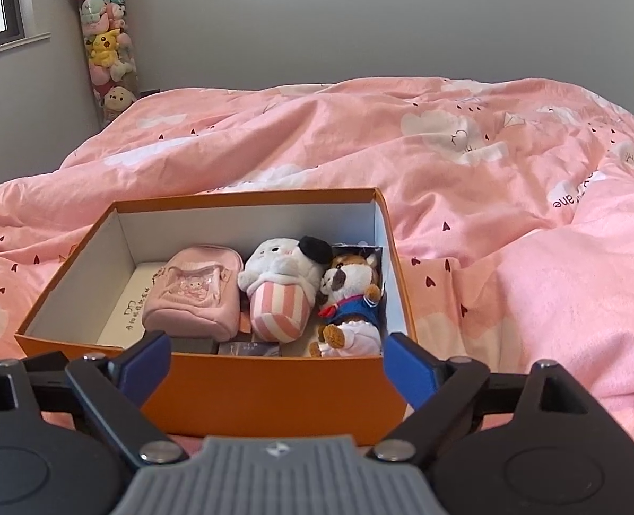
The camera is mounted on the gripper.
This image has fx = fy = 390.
- Is the point at x=158, y=403 or is the point at x=552, y=98 the farther one from the camera?
= point at x=552, y=98
- Let me know whether the point at x=168, y=16 is farther from the camera than 300 cm.
= no
- Where along the depth axis is the point at x=555, y=7, counting from the camera in cm? Number only.
= 154
